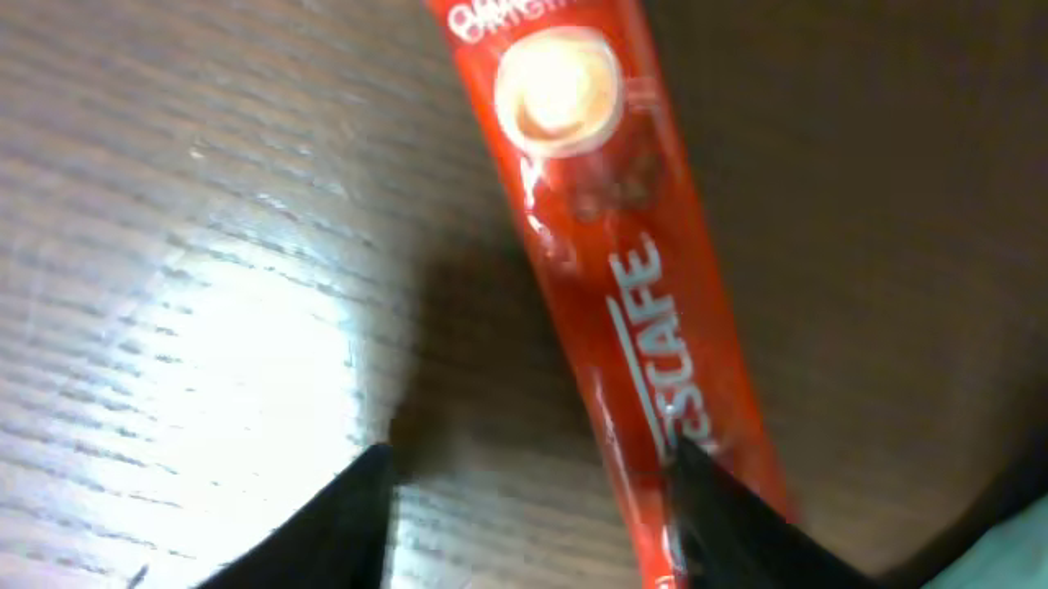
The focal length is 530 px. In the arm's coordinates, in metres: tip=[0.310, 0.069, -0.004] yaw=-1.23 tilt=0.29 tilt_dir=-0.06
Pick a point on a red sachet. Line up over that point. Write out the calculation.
Red sachet: at (614, 260)
Where the gripper would land: (513, 466)
Error right in the picture ≈ 0.016 m
Error up in the picture ≈ 0.040 m
Picture right, in the arm's axes = (cos(yaw), sin(yaw)) = (cos(-1.23), sin(-1.23)) = (0.334, -0.942)
Picture up, in the arm's axes = (-sin(yaw), cos(yaw)) = (0.942, 0.334)
Move = error right × picture right + error up × picture up = 0.016 × (0.334, -0.942) + 0.040 × (0.942, 0.334) = (0.043, -0.002) m
New position = tip + move = (0.310, 0.069) + (0.043, -0.002) = (0.353, 0.067) m
Distance to move = √(0.043² + (-0.002)²) = 0.043 m
Lined up before the move (within 0.02 m)? 0.043 ≥ 0.02, so no
